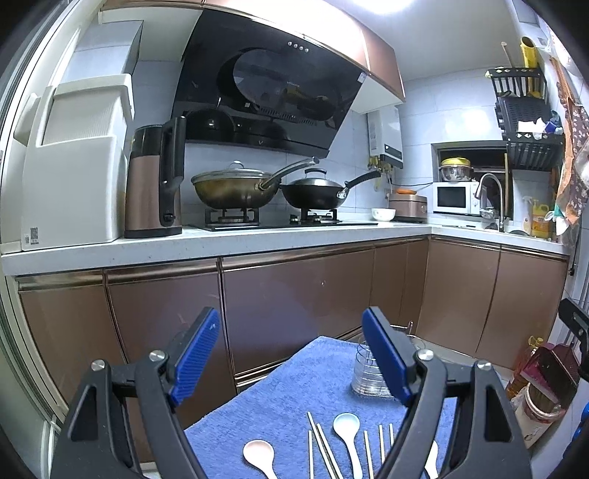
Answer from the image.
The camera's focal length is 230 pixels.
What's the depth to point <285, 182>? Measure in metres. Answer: 1.205 m
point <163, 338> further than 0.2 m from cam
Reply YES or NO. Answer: YES
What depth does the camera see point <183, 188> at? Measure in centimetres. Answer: 89.3 cm
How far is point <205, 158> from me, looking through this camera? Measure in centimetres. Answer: 93.4 cm
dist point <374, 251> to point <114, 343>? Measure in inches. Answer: 33.5 in
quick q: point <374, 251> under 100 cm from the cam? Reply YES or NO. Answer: YES
